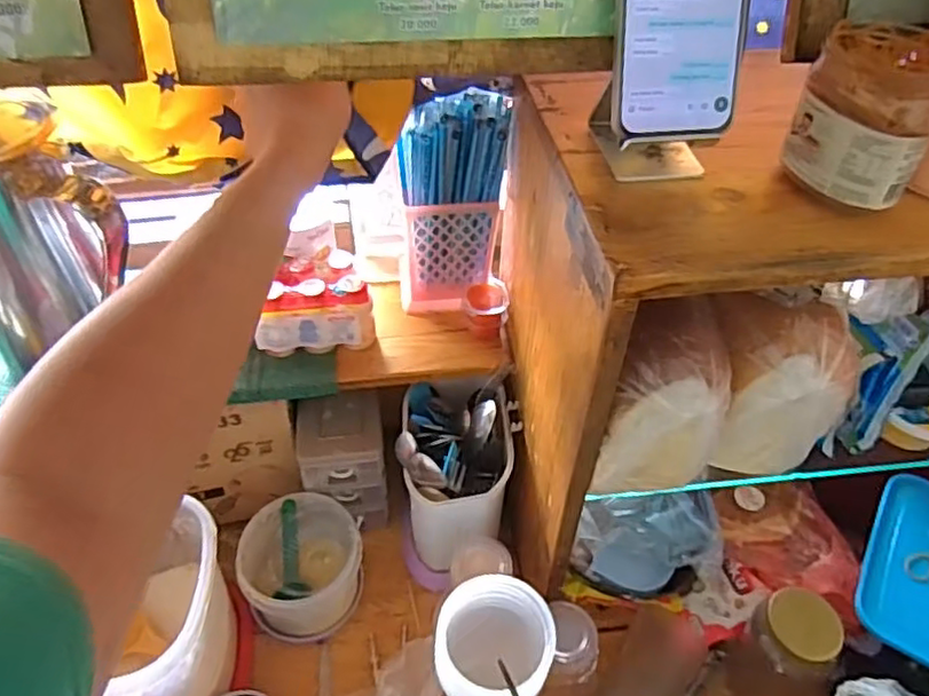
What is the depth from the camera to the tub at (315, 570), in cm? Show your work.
Edges: (299, 492), (298, 642)
Actual size parallel to the image plane ≈ 15.5 cm
Size in pixels = √((299 − 298)² + (642 − 492)²) = 150 px
Focal length ≈ 700 px
Distance from the camera = focal length × actual size ÷ size in pixels = 700 × 15.5 ÷ 150 = 72.3 cm
